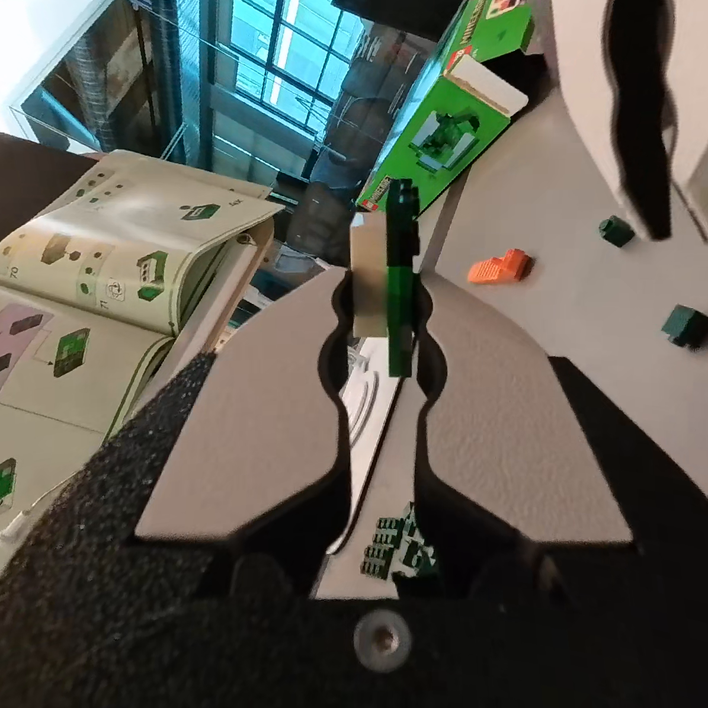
| nearest to cam (pixel 385,102|the small assembly near 397,294) | The small assembly near 397,294 |
| camera range to pixel 590,309 | 19 centimetres |
| camera-to-pixel 148,452 distance | 8 centimetres |
| closer to camera (pixel 540,590 vs pixel 35,484) | Pixel 540,590 |
| depth to pixel 249,409 | 8 centimetres |
| sensor-to-pixel 204,533 distance | 7 centimetres |
